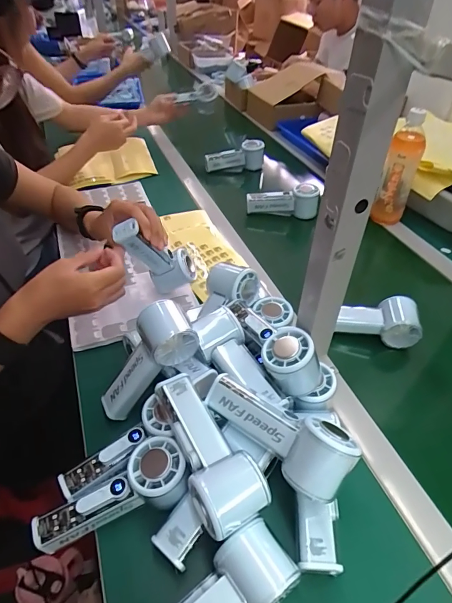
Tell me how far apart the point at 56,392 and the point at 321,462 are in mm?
471

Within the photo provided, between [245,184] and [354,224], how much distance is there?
0.740m

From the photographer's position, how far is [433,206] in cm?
80.7

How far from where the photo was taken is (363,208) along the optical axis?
0.398m

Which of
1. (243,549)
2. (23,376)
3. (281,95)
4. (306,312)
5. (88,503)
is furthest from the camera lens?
(281,95)

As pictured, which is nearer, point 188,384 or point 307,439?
point 307,439

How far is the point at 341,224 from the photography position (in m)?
0.402

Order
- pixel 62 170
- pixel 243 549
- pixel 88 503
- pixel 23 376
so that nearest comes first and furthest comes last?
pixel 243 549 < pixel 88 503 < pixel 23 376 < pixel 62 170

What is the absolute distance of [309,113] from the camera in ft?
4.300

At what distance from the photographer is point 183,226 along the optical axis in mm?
825

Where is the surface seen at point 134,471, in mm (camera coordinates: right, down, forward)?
(-90, 167, 384)

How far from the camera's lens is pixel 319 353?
21.58 inches

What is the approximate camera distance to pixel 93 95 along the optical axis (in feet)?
4.011

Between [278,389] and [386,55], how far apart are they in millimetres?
337

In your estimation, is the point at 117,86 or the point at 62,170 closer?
the point at 62,170

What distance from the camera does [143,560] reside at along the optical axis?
15.06 inches

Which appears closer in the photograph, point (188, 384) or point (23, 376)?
point (188, 384)

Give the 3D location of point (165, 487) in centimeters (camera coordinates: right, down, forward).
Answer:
(-5.7, 17.6, 37.1)

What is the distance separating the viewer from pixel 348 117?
343mm

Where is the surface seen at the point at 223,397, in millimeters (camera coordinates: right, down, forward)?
(-3, 100, 406)

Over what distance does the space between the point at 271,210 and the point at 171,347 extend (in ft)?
1.744

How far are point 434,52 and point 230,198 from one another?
864mm

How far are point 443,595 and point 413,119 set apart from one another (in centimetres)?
74.1
